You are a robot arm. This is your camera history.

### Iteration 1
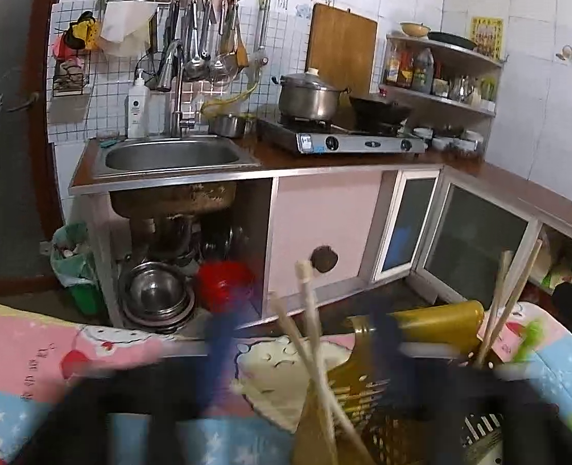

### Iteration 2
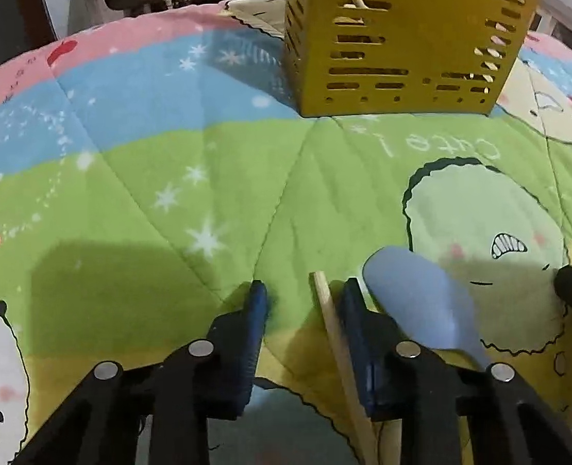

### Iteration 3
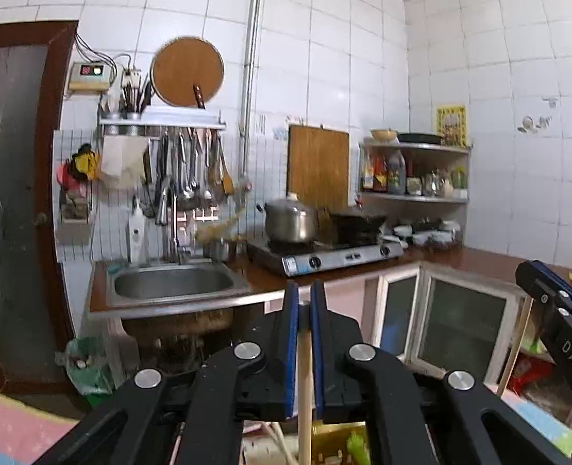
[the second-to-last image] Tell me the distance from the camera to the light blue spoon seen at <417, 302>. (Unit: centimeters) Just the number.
11.6

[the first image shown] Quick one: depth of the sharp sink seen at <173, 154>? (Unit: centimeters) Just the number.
100.9

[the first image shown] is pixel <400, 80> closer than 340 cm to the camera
yes

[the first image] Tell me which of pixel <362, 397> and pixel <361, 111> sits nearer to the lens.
pixel <362, 397>

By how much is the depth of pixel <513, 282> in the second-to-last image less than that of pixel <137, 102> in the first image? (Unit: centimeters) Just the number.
97.1

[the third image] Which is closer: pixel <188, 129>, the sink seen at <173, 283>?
sink seen at <173, 283>

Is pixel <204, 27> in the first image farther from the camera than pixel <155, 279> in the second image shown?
yes

